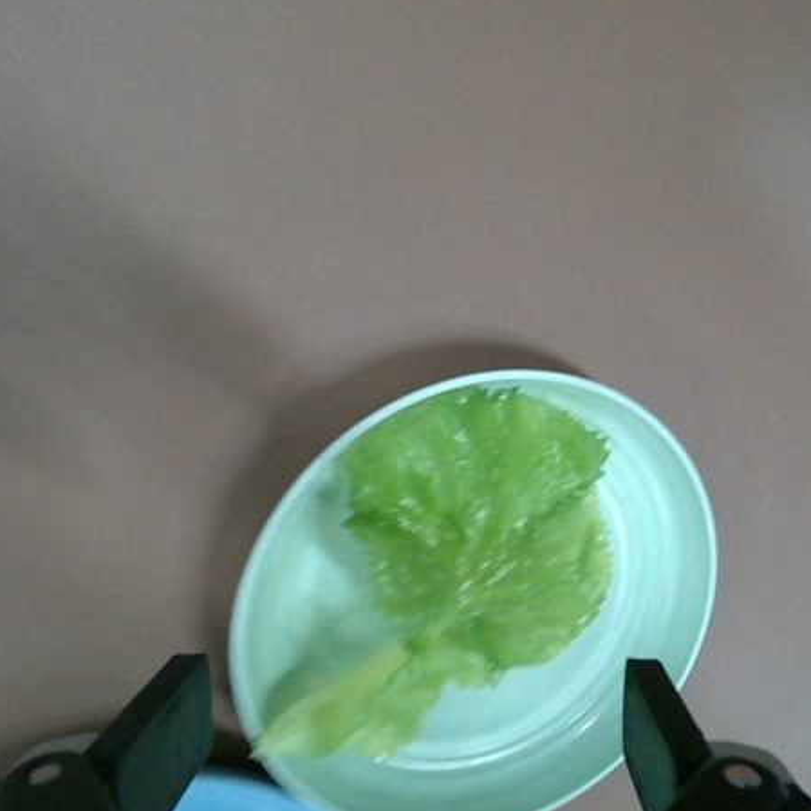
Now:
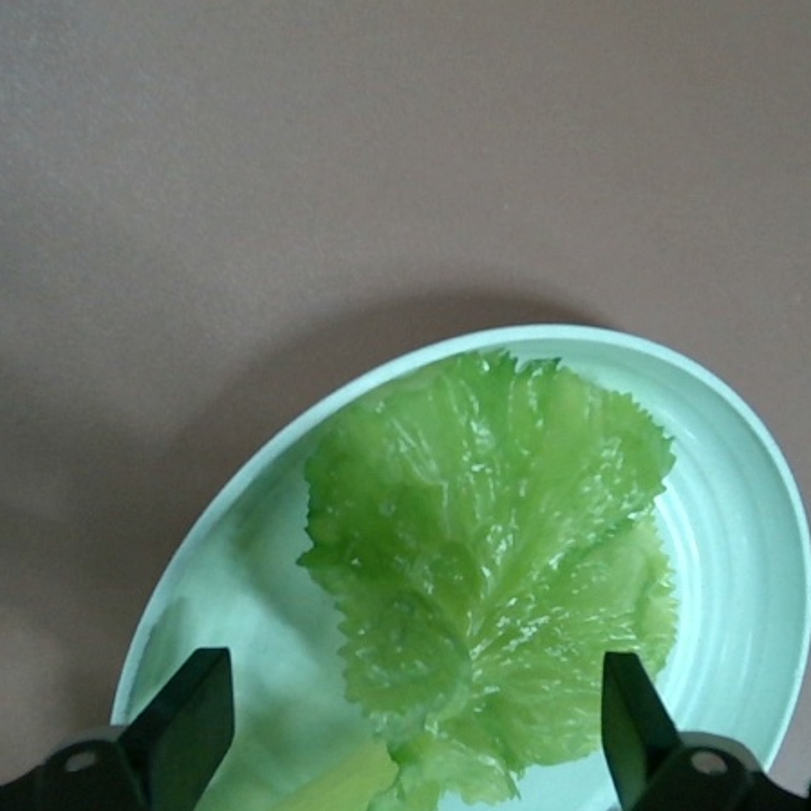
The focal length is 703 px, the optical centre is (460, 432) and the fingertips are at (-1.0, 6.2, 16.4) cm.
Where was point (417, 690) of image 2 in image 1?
[420, 604]
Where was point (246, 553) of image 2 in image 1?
[312, 518]
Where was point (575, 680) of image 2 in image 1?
[536, 606]
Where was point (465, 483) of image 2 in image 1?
[451, 473]
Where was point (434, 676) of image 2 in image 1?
[431, 596]
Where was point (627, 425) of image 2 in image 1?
[564, 432]
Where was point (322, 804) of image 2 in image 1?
[359, 679]
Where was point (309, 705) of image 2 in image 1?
[353, 615]
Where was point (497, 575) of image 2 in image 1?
[477, 534]
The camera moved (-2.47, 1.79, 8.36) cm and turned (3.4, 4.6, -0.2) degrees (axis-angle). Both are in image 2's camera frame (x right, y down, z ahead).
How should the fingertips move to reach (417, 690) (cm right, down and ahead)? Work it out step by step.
Match in image 1: (420, 604)
Lens distortion: small
Corrected for the turn = (420, 604) rotated by (-3.4, -4.6, 0.2) degrees = (361, 650)
Disparity in x = 361 - 417 = -56 px
Pixels from centre = 361 - 460 = -99 px
Depth = (focal length * move right - pixels from centre * move ahead) / disparity = (703 * (-2.47) - (-99) * 8.36) / (-56) = (-1736.41 - (-827.64)) / (-56) = -908.77 / (-56) = 16.2 cm
Right of the camera = (x - centre x) * depth / focal length = (417 - 460) * 16.2 / 703 = -1.0 cm
Down from the camera = (y - centre y) * depth / focal length = (690 - 432) * 16.2 / 703 = 5.9 cm
Offset = (right, down, depth) - fingertips = (-1.0, 5.9, 16.2) - (-1.0, 6.2, 16.4) = (0.0, -0.3, -0.2) cm
Between the fingers? yes
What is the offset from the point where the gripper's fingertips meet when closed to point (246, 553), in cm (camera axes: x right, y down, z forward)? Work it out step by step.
Match in image 1: (312, 518)
Lens distortion: small
Corrected for the turn = (312, 518) rotated by (-3.4, -4.6, 0.2) degrees = (250, 562)
Disparity in y = 562 - 553 = 9 px, too small to triangulate
Estimated depth: about 16.0 cm
Right of the camera = (x - centre x) * depth / focal length = (246 - 460) * 16.0 / 703 = -4.9 cm
Down from the camera = (y - centre y) * depth / focal length = (553 - 432) * 16.0 / 703 = 2.8 cm
Offset = (right, down, depth) - fingertips = (-4.9, 2.8, 16.0) - (-1.0, 6.2, 16.4) = (-3.9, -3.4, -0.4) cm
Between the fingers? no
